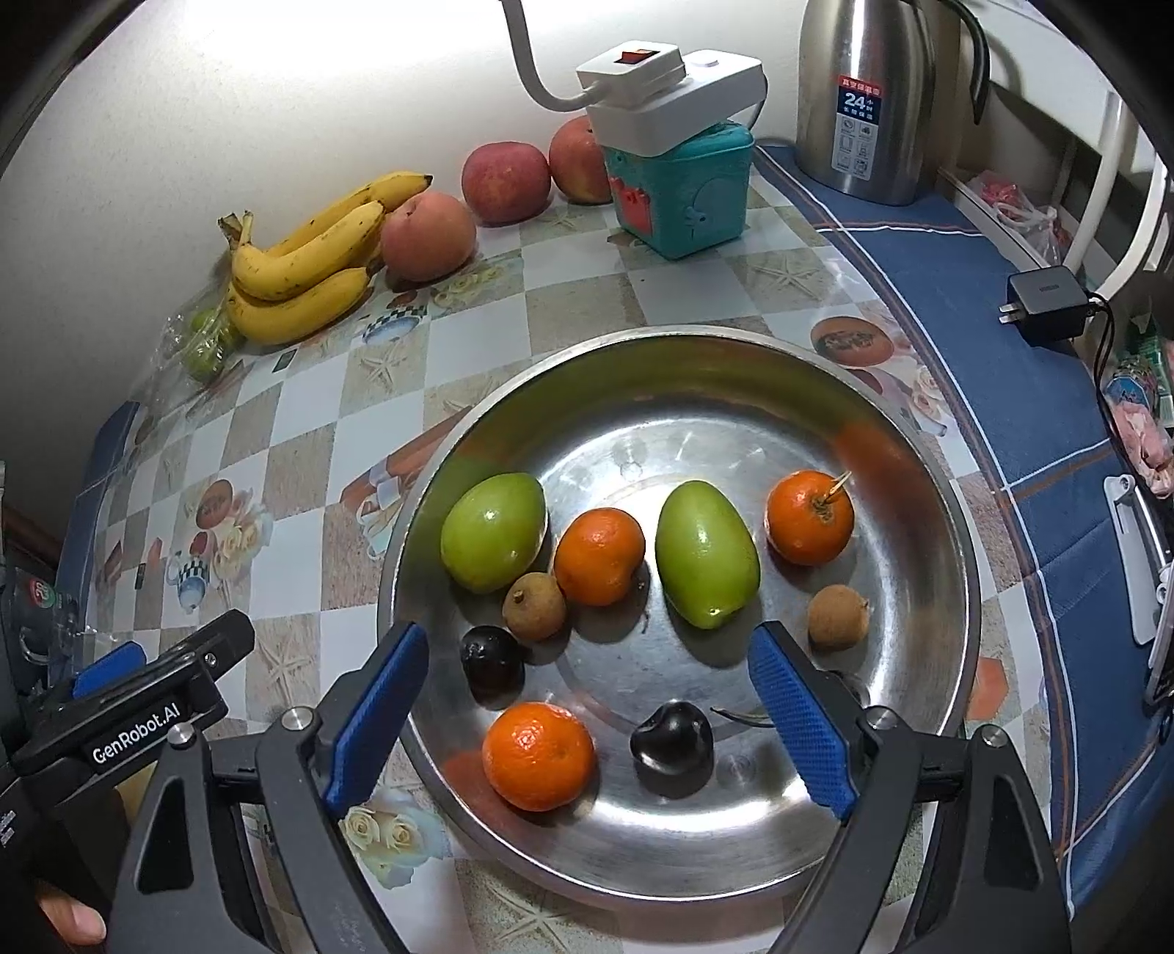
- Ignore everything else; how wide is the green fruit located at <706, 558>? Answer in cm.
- 3.5 centimetres
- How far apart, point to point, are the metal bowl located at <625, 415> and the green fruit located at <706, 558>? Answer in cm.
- 8.9 centimetres
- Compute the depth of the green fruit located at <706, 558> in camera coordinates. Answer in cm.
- 14.7 centimetres
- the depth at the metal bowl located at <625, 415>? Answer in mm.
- 209 millimetres
